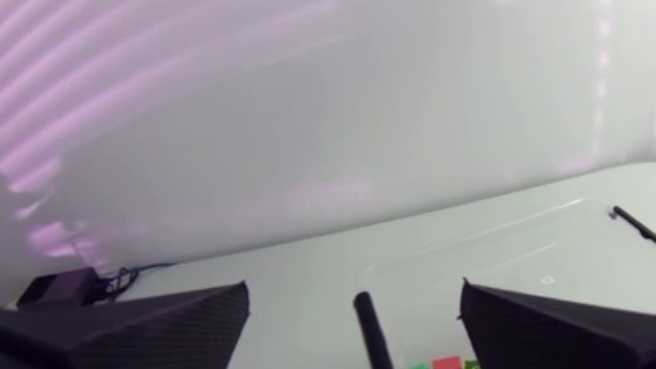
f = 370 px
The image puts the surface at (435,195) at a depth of 71.3 cm.
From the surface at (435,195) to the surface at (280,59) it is 39.6 cm.
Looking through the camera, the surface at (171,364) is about 6.4 cm away.
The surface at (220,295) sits 8.6 cm from the camera.
